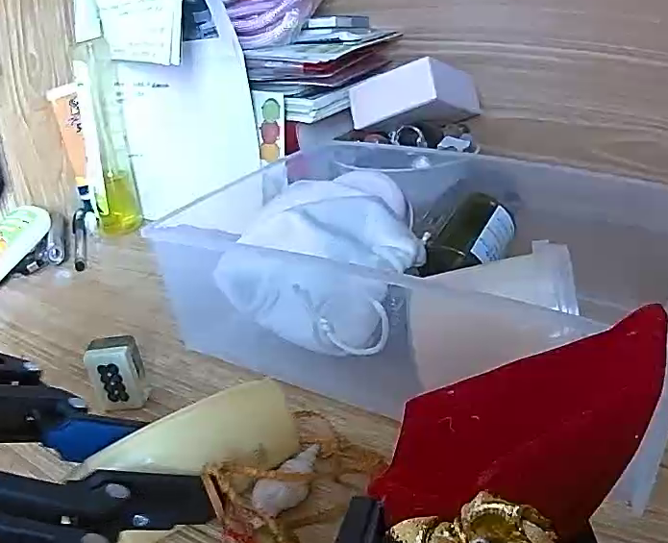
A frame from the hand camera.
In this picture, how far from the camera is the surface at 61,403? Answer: 19.7 cm.
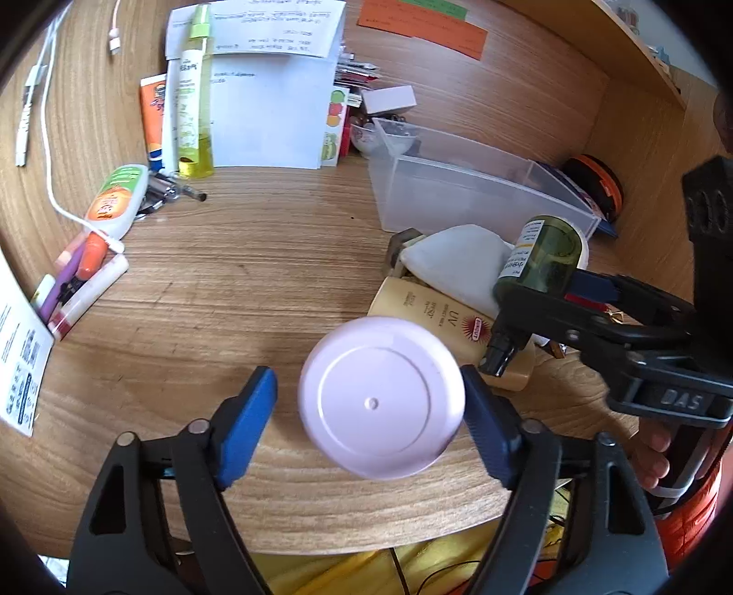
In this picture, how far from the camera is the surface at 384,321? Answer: 9.6 cm.
